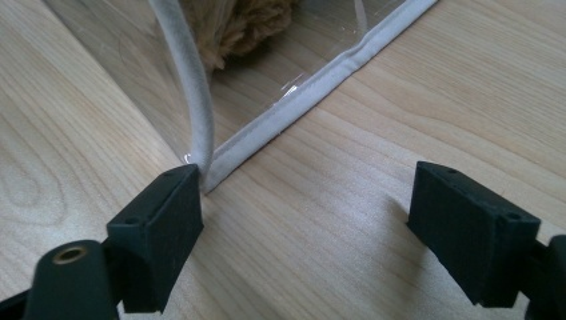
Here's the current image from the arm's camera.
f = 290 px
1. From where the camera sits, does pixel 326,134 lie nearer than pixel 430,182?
no
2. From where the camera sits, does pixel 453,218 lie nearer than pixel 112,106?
yes
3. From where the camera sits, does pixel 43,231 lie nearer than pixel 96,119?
yes
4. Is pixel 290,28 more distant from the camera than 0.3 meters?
no
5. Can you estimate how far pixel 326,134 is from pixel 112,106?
roughly 0.096 meters
